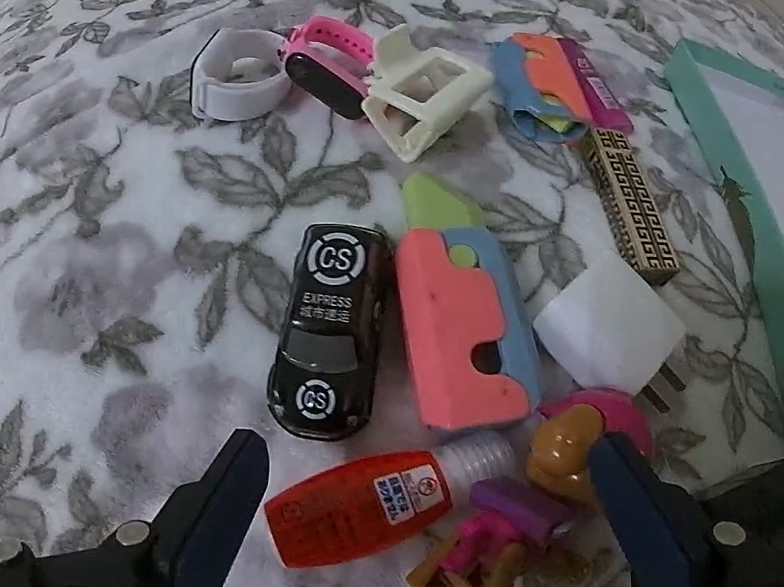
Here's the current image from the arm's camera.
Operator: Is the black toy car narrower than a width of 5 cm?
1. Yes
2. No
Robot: 1
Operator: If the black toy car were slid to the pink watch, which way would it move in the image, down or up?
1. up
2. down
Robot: 1
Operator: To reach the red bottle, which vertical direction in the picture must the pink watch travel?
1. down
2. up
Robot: 1
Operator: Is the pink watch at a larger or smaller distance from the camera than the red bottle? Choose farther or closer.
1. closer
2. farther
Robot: 2
